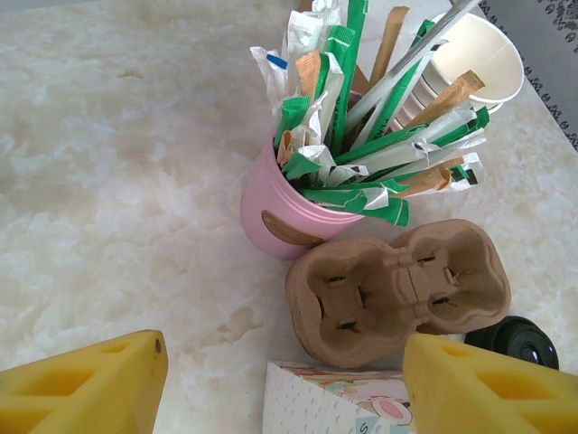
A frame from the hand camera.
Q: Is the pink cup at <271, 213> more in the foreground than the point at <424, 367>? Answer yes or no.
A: No
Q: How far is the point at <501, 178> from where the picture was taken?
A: 50.1 cm
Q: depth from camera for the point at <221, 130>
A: 41.8 cm
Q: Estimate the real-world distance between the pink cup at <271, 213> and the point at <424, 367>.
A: 22.1 cm
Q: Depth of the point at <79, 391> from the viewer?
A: 6.2 cm
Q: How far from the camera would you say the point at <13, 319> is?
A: 31.1 cm
